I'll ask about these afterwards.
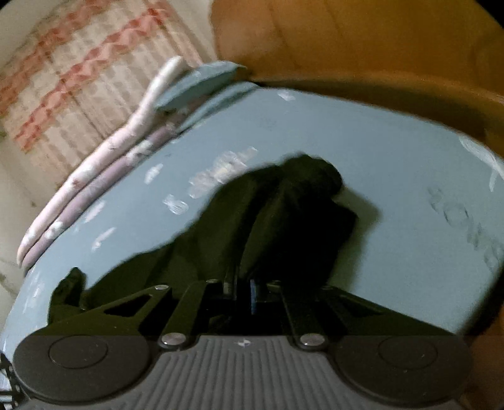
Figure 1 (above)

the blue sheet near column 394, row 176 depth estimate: 8.0 inches.
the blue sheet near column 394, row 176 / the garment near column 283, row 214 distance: 5.6 inches.
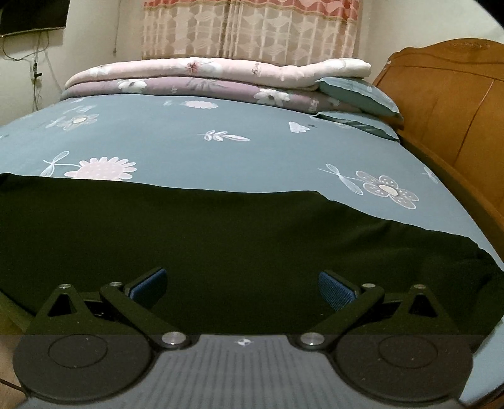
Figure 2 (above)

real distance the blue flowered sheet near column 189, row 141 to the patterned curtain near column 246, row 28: 87.1 inches.
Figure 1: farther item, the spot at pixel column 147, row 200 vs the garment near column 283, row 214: The spot at pixel column 147, row 200.
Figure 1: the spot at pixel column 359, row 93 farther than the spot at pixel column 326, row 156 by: 2.4 inches.
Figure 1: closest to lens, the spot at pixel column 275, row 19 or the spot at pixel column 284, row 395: The spot at pixel column 284, row 395.
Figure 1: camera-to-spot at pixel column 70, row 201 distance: 41.2 inches.
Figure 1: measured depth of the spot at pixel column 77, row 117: 75.5 inches.
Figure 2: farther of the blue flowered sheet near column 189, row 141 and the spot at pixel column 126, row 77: The spot at pixel column 126, row 77.
